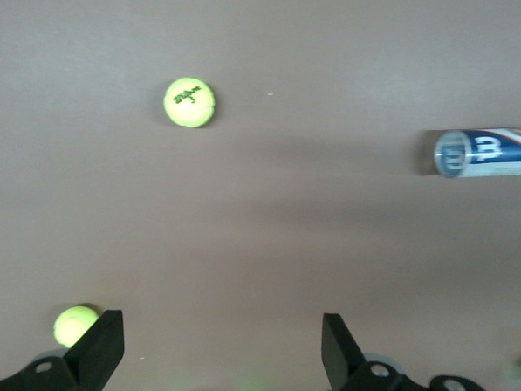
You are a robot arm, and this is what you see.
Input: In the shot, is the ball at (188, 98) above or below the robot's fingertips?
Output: In the shot, the ball at (188, 98) is above the robot's fingertips.
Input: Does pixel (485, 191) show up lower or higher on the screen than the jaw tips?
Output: In the image, pixel (485, 191) appears higher than the jaw tips.
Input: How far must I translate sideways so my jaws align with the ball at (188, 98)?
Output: From here, 6.6 centimeters left.
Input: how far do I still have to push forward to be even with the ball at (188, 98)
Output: Something like 30.7 centimeters.
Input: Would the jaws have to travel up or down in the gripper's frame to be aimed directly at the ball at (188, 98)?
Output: It's up.
